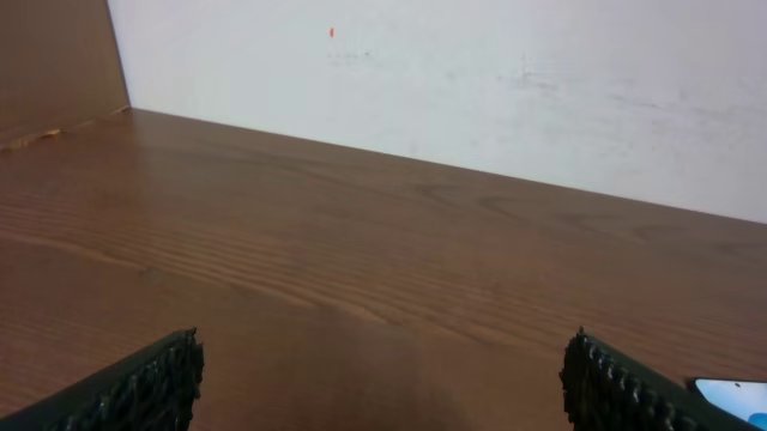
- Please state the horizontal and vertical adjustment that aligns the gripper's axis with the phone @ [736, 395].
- 26.3cm to the right; 17.7cm down.
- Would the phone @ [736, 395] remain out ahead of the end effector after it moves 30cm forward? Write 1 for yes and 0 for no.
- 0
